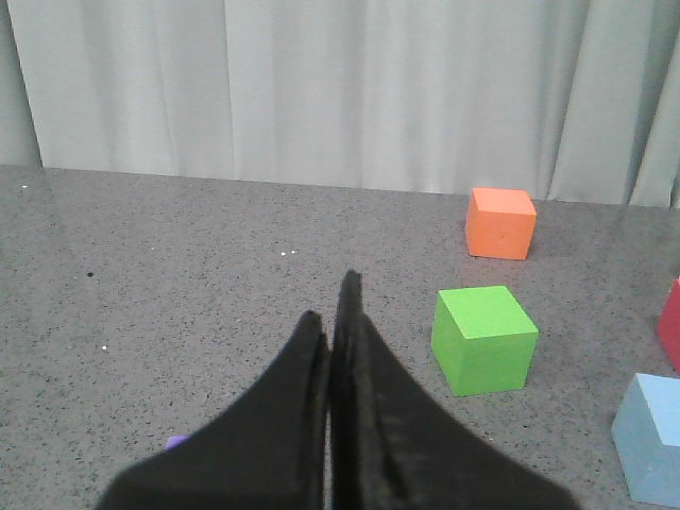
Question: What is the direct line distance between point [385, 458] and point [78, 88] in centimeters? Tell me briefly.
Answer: About 77.8 centimeters, straight-line.

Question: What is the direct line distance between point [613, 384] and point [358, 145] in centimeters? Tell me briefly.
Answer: About 42.6 centimeters, straight-line.

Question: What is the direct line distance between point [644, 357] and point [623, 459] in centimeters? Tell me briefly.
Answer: About 12.8 centimeters, straight-line.

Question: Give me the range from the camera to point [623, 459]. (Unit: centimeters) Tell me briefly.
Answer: About 37.1 centimeters from the camera.

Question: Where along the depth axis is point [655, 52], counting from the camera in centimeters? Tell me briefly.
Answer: Roughly 62.2 centimeters.

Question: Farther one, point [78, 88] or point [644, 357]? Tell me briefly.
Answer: Point [78, 88] is farther.

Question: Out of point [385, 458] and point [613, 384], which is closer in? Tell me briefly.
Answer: Pretty sure it's point [385, 458].

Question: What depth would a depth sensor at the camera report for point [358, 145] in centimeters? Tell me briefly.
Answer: It's about 72.0 centimeters away.

